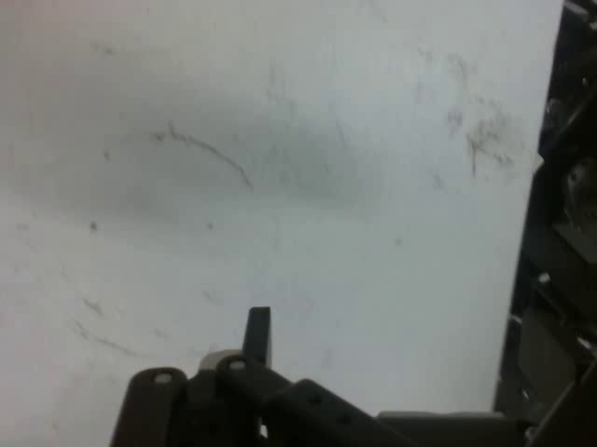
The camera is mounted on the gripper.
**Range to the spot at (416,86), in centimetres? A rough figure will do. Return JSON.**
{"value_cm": 32}

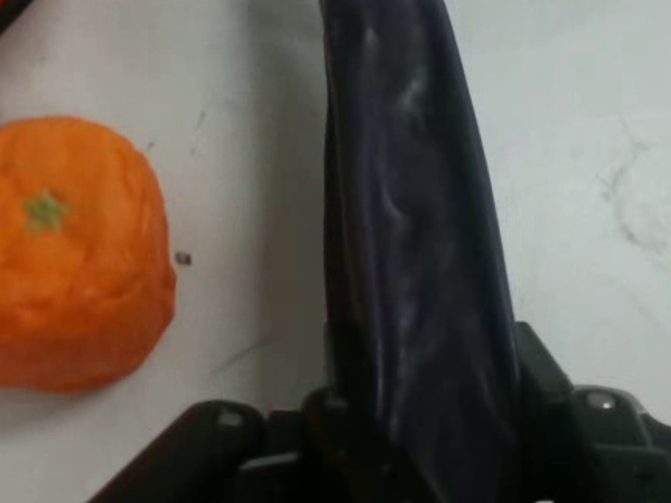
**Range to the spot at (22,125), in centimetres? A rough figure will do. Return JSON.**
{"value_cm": 20}

